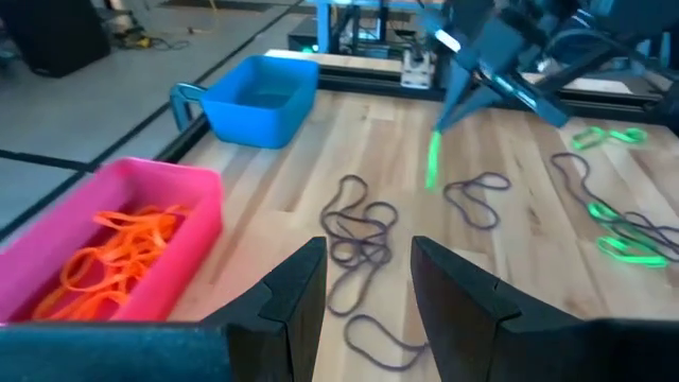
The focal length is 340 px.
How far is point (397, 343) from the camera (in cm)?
28.4
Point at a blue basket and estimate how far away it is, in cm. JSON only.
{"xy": [274, 111], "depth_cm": 44.7}
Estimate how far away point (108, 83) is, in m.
2.682
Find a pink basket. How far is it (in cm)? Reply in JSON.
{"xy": [135, 184], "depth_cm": 37.6}
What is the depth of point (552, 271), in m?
0.341
